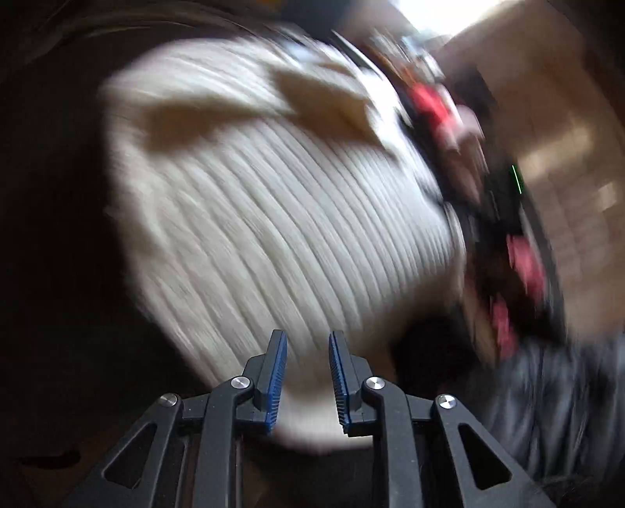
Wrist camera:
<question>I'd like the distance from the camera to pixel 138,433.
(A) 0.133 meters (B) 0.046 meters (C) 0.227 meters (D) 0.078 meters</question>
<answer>B</answer>
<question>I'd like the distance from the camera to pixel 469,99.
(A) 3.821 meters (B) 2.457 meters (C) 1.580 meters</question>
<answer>C</answer>
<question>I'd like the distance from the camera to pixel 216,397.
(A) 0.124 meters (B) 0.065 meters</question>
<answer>B</answer>
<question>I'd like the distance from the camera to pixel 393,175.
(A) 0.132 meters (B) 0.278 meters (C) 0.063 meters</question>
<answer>B</answer>
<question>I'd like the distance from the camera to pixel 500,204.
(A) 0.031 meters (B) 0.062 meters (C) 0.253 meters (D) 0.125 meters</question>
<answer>C</answer>
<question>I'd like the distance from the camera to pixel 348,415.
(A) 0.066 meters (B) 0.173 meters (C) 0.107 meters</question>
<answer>A</answer>
